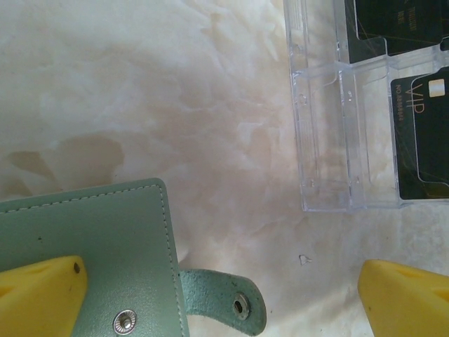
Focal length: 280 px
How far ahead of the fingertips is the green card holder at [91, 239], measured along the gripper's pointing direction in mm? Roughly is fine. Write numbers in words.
eight millimetres
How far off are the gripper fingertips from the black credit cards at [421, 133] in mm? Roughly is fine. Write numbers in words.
one hundred seventy-four millimetres
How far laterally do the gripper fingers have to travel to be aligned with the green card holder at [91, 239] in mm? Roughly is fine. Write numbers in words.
forty-seven millimetres left
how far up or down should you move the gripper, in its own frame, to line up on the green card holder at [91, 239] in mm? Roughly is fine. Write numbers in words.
seven millimetres up
